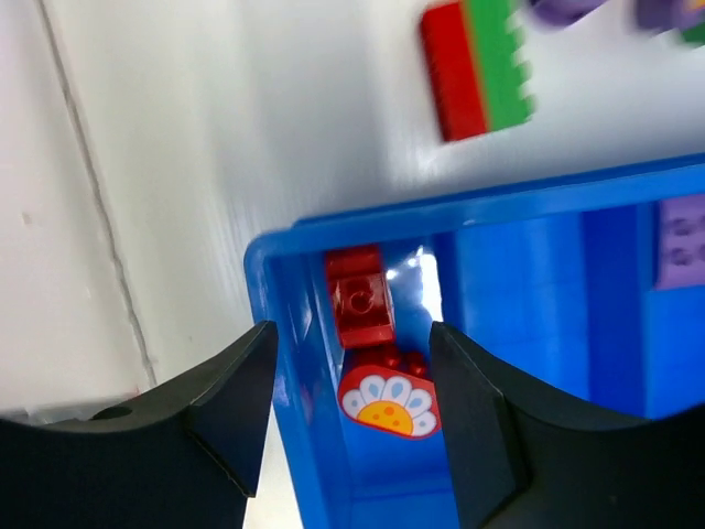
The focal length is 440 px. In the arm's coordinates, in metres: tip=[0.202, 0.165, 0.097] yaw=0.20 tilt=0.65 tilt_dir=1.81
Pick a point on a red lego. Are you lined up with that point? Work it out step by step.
Red lego: pixel (358, 289)
Where the gripper would land if it went straight down: (358, 274)
Error right in the picture ~ -0.001 m
Error up in the picture ~ -0.008 m
Picture right, in the arm's axes = (cos(yaw), sin(yaw)) = (cos(0.20), sin(0.20)) = (0.980, 0.199)
Picture up, in the arm's axes = (-sin(yaw), cos(yaw)) = (-0.199, 0.980)
Move = error right * picture right + error up * picture up = -0.001 * (0.980, 0.199) + (-0.008) * (-0.199, 0.980) = (0.001, -0.008) m
New position = tip + move = (0.202, 0.165) + (0.001, -0.008) = (0.203, 0.157) m
Distance to move = sqrt(0.001**2 + (-0.008)**2) = 0.008 m
Lined up (within 0.02 m)? 0.008 < 0.02, so yes
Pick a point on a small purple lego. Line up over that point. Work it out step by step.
Small purple lego: pixel (681, 245)
Where the gripper would land if it went straight down: (358, 274)
Error right in the picture ~ 0.172 m
Error up in the picture ~ 0.017 m
Picture right, in the arm's axes = (cos(yaw), sin(yaw)) = (cos(0.20), sin(0.20)) = (0.980, 0.199)
Picture up, in the arm's axes = (-sin(yaw), cos(yaw)) = (-0.199, 0.980)
Move = error right * picture right + error up * picture up = 0.172 * (0.980, 0.199) + 0.017 * (-0.199, 0.980) = (0.165, 0.051) m
New position = tip + move = (0.202, 0.165) + (0.165, 0.051) = (0.367, 0.216) m
Distance to move = sqrt(0.165**2 + 0.051**2) = 0.173 m
Lined up before moving (within 0.02 m)? 0.173 >= 0.02, so no
